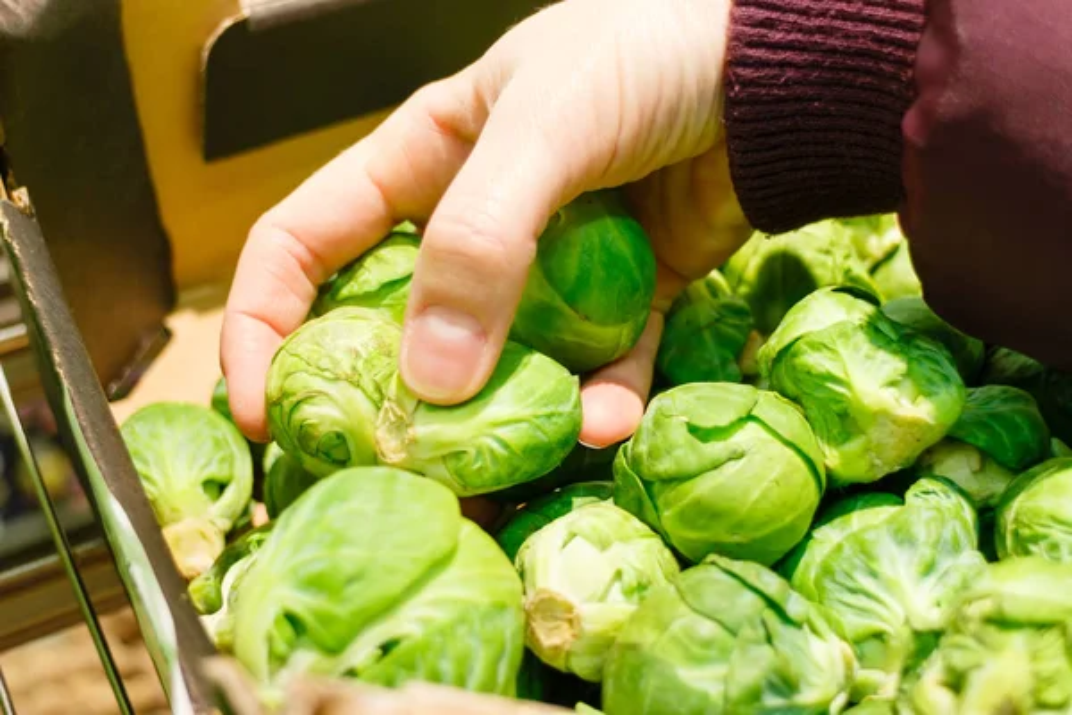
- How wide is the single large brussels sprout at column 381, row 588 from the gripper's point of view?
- approximately 4 cm
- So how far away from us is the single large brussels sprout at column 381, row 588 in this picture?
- approximately 26 cm
